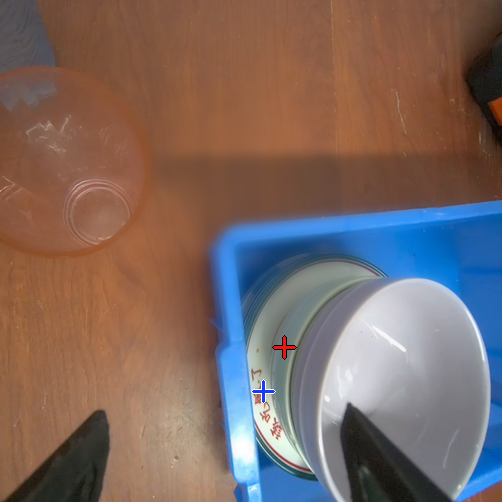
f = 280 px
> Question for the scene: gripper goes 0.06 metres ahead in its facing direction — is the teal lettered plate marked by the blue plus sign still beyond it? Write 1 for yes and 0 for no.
1
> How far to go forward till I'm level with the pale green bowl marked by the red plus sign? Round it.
0.10 metres
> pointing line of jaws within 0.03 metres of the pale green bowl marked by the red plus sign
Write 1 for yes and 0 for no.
0
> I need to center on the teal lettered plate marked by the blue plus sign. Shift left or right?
Right
